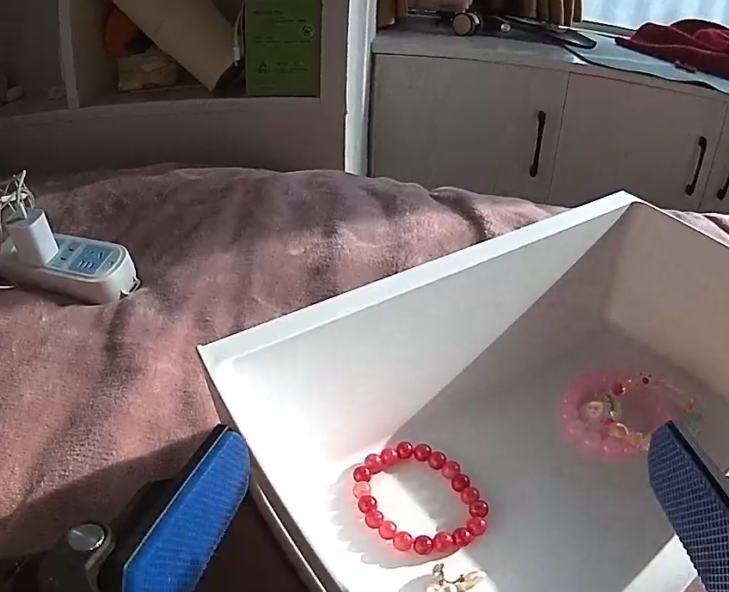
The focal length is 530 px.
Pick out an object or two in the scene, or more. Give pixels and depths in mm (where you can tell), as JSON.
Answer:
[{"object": "pink bracelet", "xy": [601, 409]}, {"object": "small gold-and-white charm", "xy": [446, 588], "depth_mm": 214}, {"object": "white rectangular tray", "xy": [301, 378], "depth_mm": 233}, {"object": "red bead bracelet", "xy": [421, 498]}]

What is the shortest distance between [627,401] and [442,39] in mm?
872

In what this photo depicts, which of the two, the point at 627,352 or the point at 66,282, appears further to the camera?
the point at 66,282

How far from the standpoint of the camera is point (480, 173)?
3.201 feet

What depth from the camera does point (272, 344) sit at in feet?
0.712

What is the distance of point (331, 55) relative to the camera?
556 mm

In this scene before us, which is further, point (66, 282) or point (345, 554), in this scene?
point (66, 282)

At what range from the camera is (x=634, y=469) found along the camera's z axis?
0.260m

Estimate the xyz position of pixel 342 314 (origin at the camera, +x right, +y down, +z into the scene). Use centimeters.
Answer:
(-1.0, 0.8, 23.0)

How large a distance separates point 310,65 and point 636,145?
677 millimetres

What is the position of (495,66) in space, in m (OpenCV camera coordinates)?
(0.223, -0.408, 0.853)

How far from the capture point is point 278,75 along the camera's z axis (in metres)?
0.578

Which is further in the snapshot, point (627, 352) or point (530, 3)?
point (530, 3)

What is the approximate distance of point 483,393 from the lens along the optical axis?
313mm

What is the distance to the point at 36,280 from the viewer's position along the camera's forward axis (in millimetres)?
417

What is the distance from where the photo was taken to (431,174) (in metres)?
0.990

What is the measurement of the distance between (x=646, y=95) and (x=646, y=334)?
0.717 m

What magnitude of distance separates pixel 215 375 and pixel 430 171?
848 millimetres
